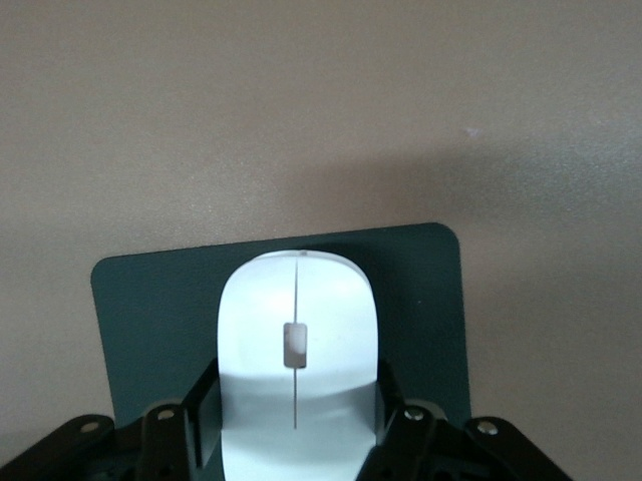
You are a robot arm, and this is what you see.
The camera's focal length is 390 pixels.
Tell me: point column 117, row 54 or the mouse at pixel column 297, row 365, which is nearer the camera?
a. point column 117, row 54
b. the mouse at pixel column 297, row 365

b.

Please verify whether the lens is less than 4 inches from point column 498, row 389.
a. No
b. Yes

a.

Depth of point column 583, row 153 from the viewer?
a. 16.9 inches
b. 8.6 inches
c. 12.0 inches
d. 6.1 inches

d.

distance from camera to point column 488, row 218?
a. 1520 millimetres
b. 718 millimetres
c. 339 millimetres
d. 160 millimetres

d.

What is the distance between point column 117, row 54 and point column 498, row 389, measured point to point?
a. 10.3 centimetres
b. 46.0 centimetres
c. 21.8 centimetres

c.

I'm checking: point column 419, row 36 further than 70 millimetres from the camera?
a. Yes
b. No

a.

